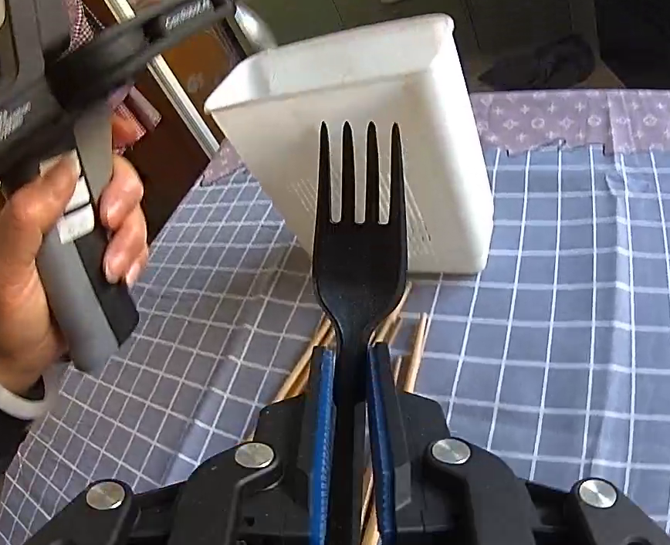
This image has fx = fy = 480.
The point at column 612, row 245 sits 27.4 centimetres from the camera.
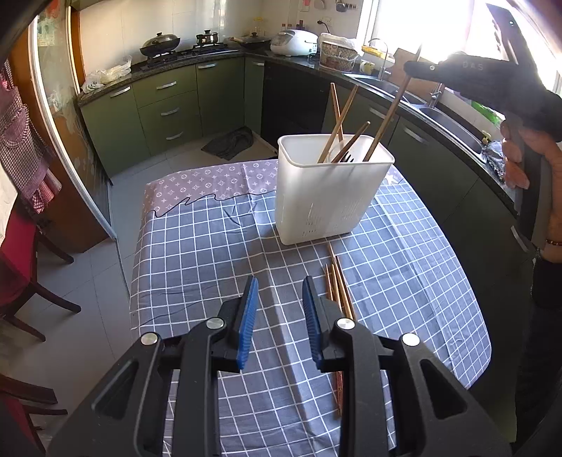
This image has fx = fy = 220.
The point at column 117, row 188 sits 134.6 centimetres from the camera.
